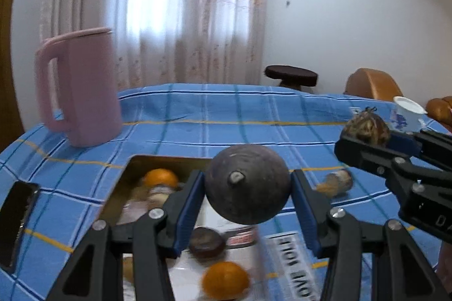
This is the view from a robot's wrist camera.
(1) If the white mug had been mistakenly moved to exactly where the pink jug is, which way would it need to go back in the image, left or right?
Solution: Right.
(2) Would cropping away the right half of the photo leave the pink jug in it?
Solution: Yes.
(3) Should I tell a person facing the camera to turn to their right from the white mug to find the round dark purple fruit seen at (248, 184)?
Solution: Yes.
(4) If I tell someone to run a cable straight from the camera to one object, which needs less cable, the white mug or the round dark purple fruit seen at (248, 184)?
Solution: The round dark purple fruit.
